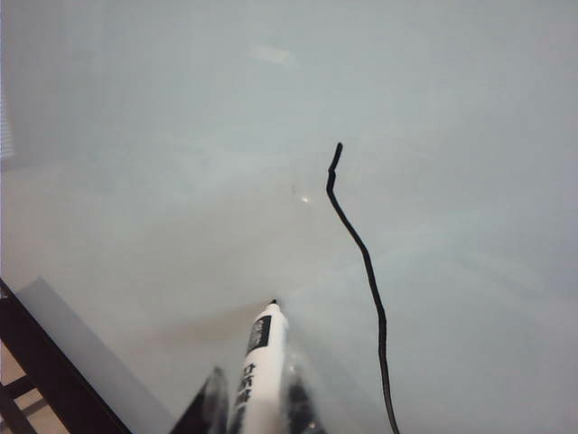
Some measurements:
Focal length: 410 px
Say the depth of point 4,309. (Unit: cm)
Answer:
45.6 centimetres.
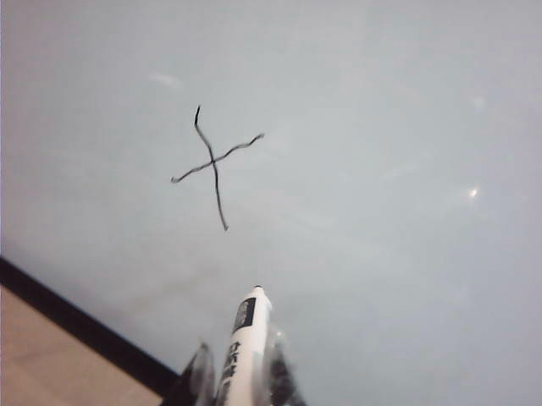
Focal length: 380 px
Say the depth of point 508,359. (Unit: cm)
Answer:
30.4 centimetres.
